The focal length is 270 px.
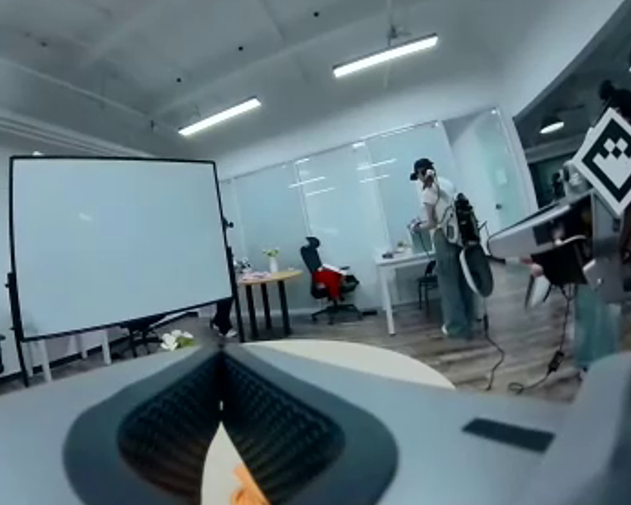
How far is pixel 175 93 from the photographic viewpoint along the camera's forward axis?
133.60 inches

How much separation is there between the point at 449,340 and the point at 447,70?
12.008 feet

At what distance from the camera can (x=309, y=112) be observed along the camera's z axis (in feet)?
13.731

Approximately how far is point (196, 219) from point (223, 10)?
2719 mm

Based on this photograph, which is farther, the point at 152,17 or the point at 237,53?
the point at 237,53

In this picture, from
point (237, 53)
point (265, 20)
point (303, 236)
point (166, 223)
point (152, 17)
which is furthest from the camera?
point (303, 236)

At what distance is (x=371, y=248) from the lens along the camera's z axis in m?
4.138

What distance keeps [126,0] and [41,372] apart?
4242mm

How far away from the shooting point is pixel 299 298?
4.329 metres

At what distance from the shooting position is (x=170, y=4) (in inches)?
76.26

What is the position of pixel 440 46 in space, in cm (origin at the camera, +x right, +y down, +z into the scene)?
(214.6, -297.1, 365.0)

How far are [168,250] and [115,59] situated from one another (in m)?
3.092

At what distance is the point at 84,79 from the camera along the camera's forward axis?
233.5 centimetres

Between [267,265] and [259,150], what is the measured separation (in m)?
1.932

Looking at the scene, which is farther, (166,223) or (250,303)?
(250,303)

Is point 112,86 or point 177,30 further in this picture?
point 112,86

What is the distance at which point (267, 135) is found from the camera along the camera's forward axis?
14.236 feet

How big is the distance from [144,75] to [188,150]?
188.1 cm

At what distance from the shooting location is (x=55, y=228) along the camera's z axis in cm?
88.2

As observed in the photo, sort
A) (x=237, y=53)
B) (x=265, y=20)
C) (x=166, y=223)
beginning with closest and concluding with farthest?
(x=166, y=223) → (x=265, y=20) → (x=237, y=53)

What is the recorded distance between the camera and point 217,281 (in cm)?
159.9

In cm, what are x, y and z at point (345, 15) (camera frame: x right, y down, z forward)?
(61.0, -290.6, 285.7)

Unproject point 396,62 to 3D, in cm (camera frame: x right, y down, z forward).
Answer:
(144.3, -281.4, 383.5)
